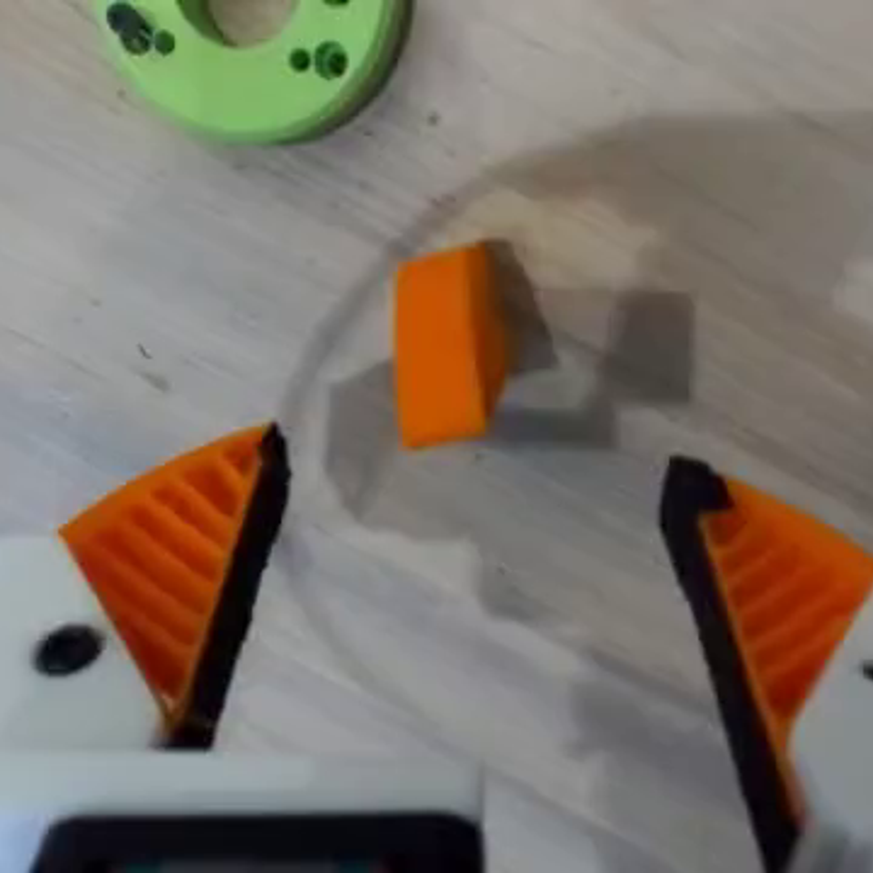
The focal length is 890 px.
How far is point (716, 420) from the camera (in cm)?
27.7
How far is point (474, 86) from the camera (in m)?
0.26
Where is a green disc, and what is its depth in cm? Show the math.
Position in the image: (270, 93)
Endpoints: (122, 71), (389, 71)
Apparent size = 389 - 122 = 267 px
Real size ~ 7.7 cm
Depth = focal length * real size / apparent size = 890 * 7.7 / 267 = 25.7 cm
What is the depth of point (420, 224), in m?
0.27
